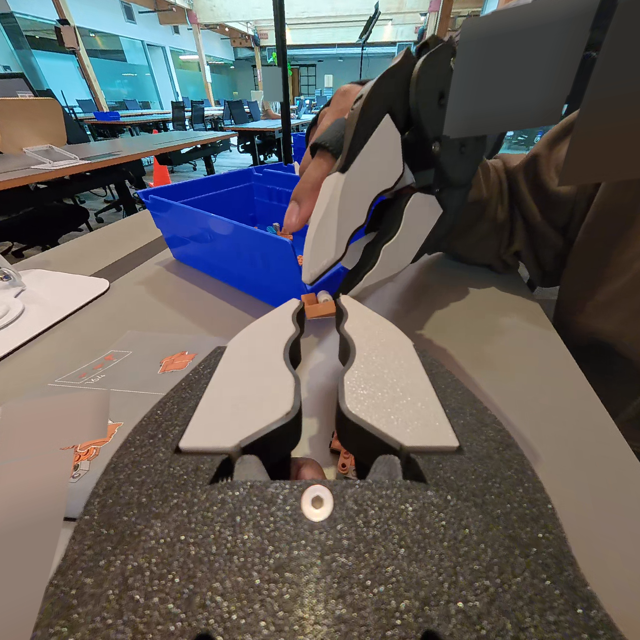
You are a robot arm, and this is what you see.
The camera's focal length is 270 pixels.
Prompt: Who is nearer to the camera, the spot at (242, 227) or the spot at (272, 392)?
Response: the spot at (272, 392)

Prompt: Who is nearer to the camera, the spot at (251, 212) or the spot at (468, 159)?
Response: the spot at (468, 159)

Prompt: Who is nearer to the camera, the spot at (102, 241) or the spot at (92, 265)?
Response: the spot at (92, 265)

